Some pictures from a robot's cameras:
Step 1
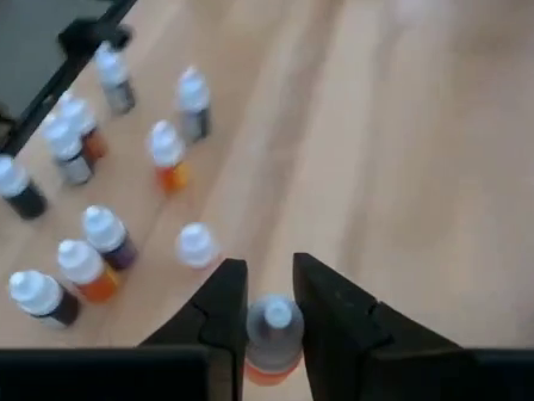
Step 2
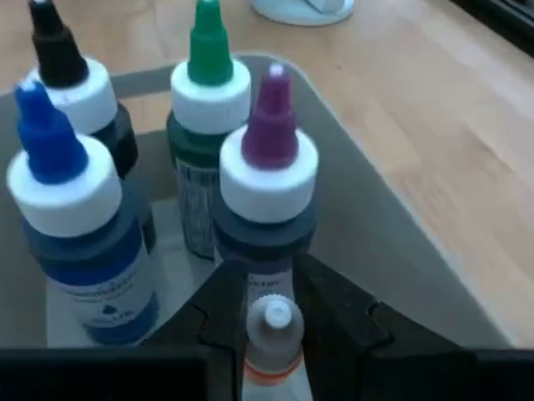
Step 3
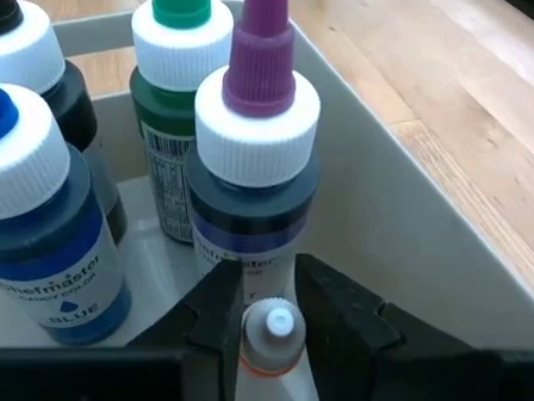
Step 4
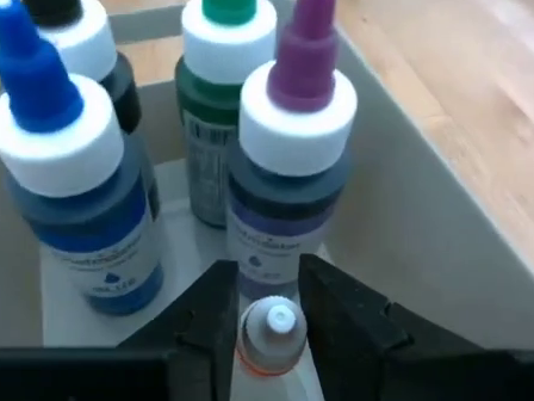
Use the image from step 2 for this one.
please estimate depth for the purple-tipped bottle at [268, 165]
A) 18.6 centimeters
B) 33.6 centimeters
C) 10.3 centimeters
C
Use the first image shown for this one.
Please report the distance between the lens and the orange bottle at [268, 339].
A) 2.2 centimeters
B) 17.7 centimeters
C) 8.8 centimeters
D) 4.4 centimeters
C
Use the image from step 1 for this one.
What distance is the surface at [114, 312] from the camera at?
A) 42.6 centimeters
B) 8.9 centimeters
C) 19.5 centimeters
C
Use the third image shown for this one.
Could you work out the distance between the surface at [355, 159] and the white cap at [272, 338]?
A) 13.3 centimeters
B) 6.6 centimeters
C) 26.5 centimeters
B
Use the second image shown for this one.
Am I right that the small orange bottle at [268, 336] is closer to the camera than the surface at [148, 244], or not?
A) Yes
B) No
A
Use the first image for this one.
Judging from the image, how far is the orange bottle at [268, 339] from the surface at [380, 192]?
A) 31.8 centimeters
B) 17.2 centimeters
B
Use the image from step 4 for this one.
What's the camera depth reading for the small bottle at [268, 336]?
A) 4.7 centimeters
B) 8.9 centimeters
B
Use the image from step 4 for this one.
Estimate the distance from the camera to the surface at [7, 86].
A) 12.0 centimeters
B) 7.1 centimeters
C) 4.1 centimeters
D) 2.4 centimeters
B
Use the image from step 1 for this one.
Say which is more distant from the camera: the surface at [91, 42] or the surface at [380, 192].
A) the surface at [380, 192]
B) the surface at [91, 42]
B
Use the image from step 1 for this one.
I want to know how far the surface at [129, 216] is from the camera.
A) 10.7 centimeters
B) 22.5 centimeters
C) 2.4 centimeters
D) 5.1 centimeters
B
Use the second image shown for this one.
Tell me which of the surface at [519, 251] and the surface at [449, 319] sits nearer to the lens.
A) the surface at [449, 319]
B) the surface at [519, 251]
A
